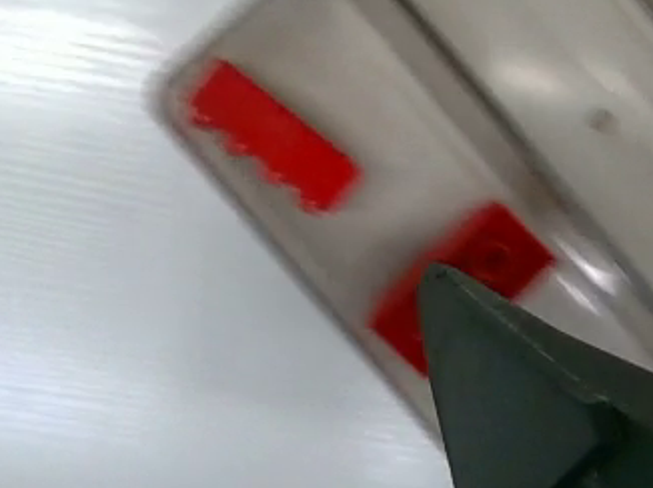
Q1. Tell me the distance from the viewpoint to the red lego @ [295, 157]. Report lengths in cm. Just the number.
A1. 26.5

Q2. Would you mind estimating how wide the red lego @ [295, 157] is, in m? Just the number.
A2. 0.020

